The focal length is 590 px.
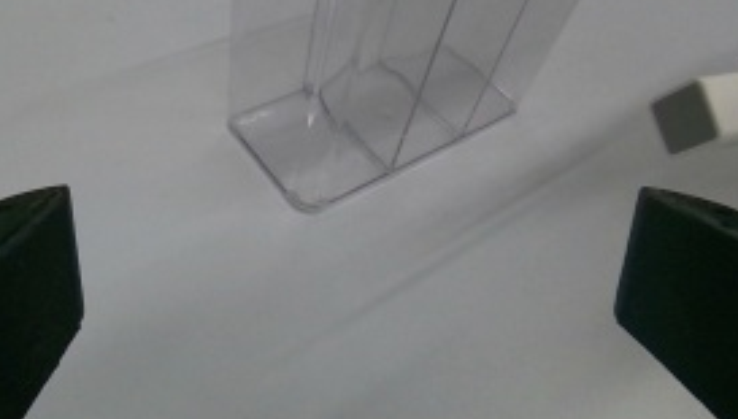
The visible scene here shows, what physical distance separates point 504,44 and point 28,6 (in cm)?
21.6

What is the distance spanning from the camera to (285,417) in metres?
0.173

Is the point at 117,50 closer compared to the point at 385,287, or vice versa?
the point at 385,287

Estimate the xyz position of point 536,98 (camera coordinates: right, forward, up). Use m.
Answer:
(0.081, 0.294, 0.054)

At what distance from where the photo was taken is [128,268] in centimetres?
19.1

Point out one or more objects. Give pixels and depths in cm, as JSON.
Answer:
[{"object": "organizer", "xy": [401, 31], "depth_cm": 17.2}]

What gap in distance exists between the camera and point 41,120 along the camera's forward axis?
0.221m

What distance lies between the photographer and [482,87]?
23.7cm

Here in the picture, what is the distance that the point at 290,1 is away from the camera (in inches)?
6.78

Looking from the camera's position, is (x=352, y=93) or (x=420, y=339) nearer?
(x=352, y=93)

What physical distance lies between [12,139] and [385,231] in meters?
0.148

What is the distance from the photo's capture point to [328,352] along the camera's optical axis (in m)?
0.189

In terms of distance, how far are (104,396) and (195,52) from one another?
0.530 feet

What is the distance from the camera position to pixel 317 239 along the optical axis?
0.215 metres

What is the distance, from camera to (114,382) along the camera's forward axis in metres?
0.167

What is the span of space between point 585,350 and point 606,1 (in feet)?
0.803

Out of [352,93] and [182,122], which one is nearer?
[352,93]

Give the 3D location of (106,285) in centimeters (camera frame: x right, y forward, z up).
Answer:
(-8.6, 18.6, -2.5)
